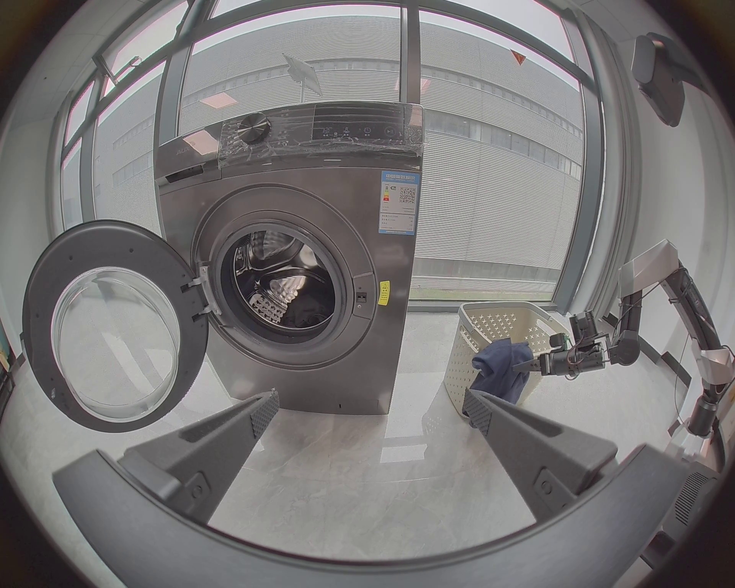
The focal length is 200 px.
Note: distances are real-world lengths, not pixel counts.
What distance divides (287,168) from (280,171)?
1.5cm

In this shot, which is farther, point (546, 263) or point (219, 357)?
point (546, 263)

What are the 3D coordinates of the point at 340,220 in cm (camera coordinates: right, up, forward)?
(-4.7, 13.2, 34.7)

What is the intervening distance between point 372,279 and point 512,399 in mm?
476

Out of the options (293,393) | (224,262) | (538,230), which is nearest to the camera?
(224,262)

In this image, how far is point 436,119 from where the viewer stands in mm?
830

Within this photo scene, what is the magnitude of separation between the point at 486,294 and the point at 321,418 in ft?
4.368

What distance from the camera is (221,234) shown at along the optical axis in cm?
35.9

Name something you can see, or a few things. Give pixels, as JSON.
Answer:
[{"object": "drum", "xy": [280, 279]}]

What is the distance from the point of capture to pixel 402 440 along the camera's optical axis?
1.777ft

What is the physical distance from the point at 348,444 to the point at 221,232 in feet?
2.228

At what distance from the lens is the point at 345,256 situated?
0.382 meters

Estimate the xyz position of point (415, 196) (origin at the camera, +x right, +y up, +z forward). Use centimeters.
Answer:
(8.7, 17.0, 32.5)

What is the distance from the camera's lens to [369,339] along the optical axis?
0.462m

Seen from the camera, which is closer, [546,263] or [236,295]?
[236,295]

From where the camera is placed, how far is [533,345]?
0.637 m

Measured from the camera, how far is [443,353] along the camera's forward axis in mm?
922

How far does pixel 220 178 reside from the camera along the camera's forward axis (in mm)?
299
